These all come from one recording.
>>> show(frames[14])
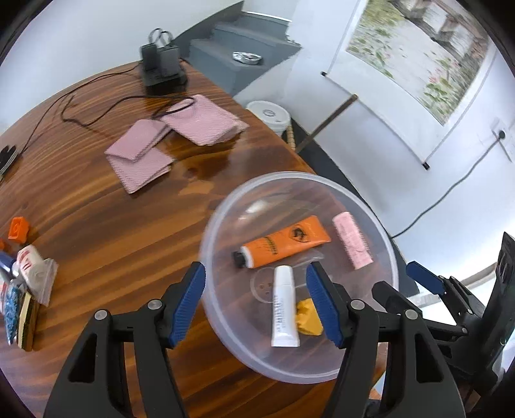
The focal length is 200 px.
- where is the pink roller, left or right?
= right
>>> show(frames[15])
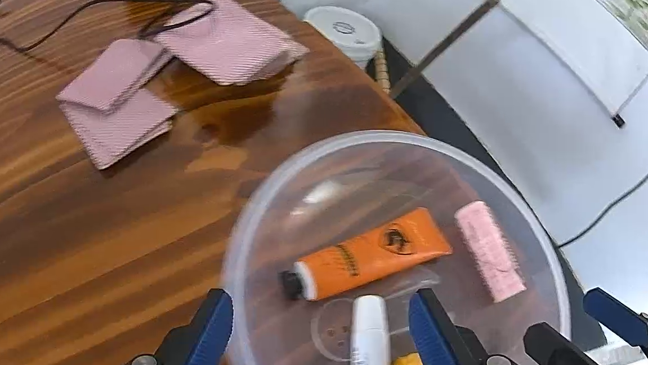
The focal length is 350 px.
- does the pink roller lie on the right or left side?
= right
